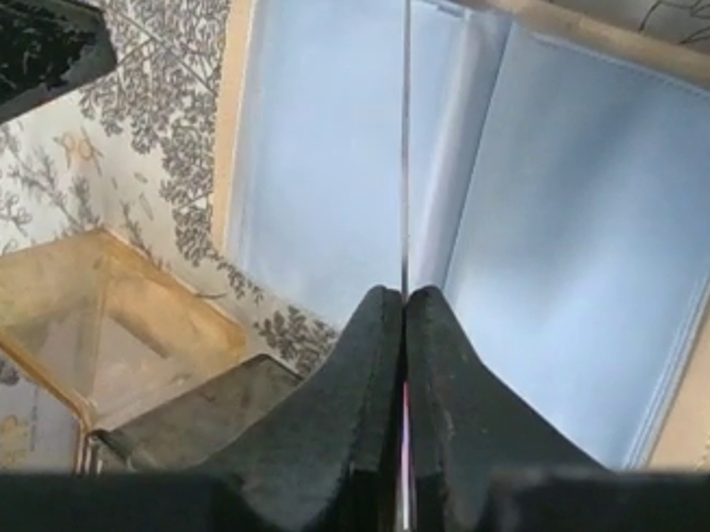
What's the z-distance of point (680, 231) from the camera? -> 0.190 meters
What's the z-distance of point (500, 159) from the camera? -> 0.213 meters
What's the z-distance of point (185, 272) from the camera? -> 0.312 meters
